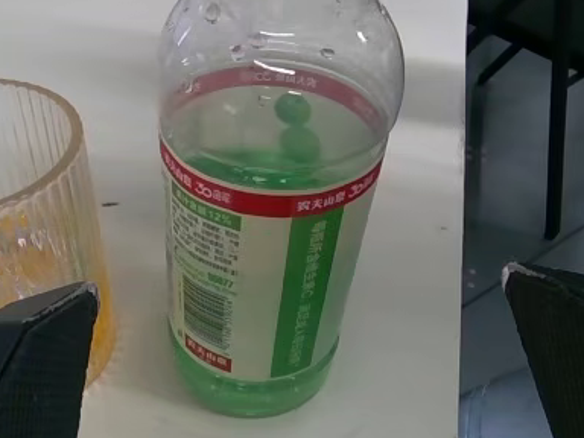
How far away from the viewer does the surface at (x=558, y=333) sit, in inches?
3.5 inches
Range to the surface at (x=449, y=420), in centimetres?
21.8 centimetres
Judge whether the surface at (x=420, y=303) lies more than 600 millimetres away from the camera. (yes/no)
no
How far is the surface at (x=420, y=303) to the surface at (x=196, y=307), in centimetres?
11.8 centimetres
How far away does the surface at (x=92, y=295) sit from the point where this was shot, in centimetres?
9.7 centimetres
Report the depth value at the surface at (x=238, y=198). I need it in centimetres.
14.5 centimetres
